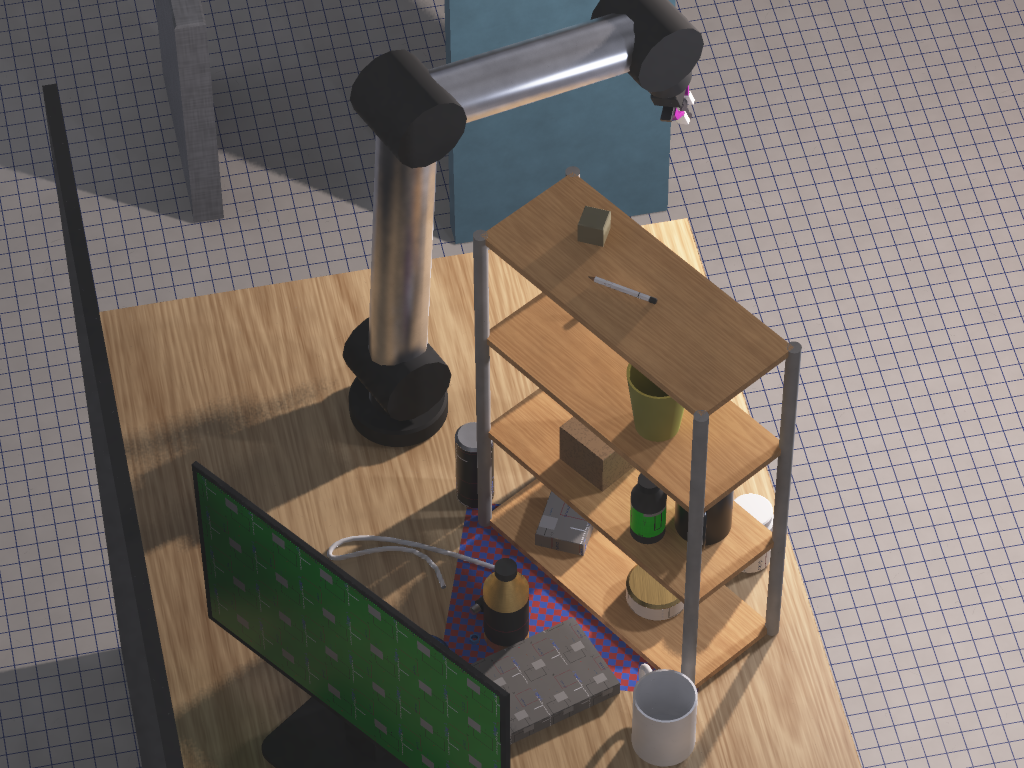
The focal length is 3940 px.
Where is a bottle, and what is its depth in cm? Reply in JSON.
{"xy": [647, 512], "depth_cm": 510.9}
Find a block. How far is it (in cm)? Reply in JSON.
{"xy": [594, 226], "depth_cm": 494.8}
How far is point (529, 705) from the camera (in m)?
5.22
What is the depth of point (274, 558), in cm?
499.5
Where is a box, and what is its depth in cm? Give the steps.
Location: (562, 528)
Opposite edges: (541, 517), (590, 535)
Apparent span = √((590 - 541)² + (535 - 517)²) = 52 px
Real span ≈ 7.2 cm
Distance from the camera = focal length × real span / apparent span = 3940 × 7.2 / 52 = 545.5 cm
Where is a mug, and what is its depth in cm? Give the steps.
Location: (663, 716)
Opposite edges: (632, 713), (696, 717)
Apparent span = √((696 - 632)² + (717 - 713)²) = 64 px
Real span ≈ 8.3 cm
Distance from the camera = focal length × real span / apparent span = 3940 × 8.3 / 64 = 511.0 cm
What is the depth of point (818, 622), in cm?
637.0
